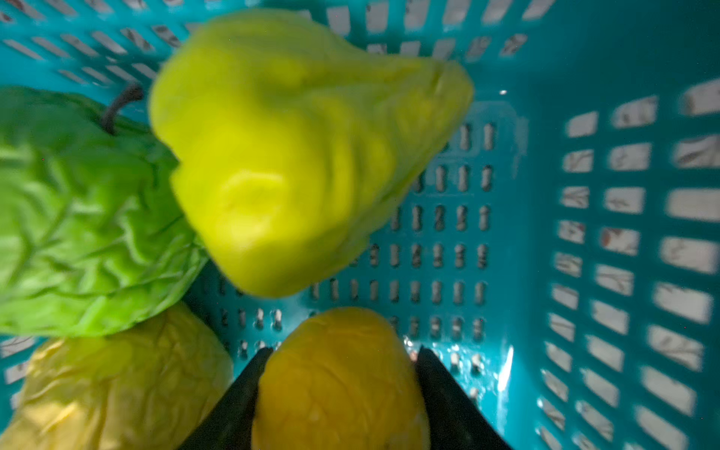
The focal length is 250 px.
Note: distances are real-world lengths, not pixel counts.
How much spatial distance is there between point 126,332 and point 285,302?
0.184ft

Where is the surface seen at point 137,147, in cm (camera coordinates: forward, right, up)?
(7.3, -6.0, 1.9)

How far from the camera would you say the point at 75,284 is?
0.060 m

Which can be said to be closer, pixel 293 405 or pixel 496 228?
pixel 293 405

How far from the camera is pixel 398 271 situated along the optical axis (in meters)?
0.110

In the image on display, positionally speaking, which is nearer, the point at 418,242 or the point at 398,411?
the point at 398,411

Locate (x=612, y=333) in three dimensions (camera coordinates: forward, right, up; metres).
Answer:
(0.074, 0.078, -0.031)

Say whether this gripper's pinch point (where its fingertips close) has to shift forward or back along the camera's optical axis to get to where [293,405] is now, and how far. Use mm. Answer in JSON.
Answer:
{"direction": "back", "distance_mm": 30}

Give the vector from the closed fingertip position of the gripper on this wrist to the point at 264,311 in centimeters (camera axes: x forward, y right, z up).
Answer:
(2.6, -3.8, 0.9)

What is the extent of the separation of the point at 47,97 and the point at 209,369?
9.5cm

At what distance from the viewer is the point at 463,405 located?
2.70 inches

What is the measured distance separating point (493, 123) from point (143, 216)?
0.121 meters

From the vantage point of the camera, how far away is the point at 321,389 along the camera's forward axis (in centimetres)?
6.5

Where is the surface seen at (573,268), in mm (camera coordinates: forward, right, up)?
(85, 76, -16)

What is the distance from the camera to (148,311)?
0.261ft

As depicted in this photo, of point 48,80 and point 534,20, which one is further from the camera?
point 48,80

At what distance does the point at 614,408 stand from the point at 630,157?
0.223ft

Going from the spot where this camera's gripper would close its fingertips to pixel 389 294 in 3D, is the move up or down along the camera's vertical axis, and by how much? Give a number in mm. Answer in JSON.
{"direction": "up", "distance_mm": 19}

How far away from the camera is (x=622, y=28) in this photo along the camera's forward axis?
0.065 meters

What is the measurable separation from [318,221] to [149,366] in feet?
0.256

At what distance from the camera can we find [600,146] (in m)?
0.076

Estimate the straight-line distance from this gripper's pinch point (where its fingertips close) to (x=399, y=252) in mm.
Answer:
46

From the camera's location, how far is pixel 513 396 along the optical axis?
10.8cm

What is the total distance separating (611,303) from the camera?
7.4 cm

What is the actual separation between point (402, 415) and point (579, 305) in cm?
6.8
